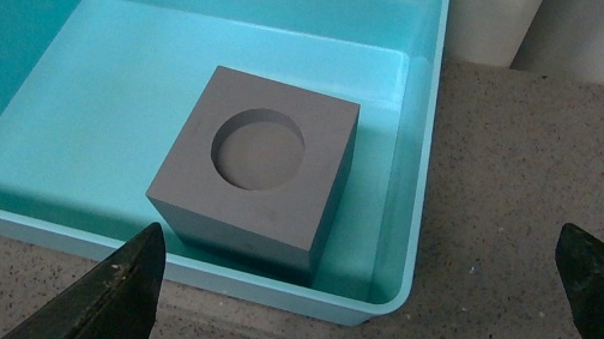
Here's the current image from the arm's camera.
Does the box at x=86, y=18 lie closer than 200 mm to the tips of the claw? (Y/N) N.
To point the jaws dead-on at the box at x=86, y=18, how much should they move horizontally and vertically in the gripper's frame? Left: 208 mm, then down: 55 mm.
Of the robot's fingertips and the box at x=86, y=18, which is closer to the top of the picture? The box at x=86, y=18.
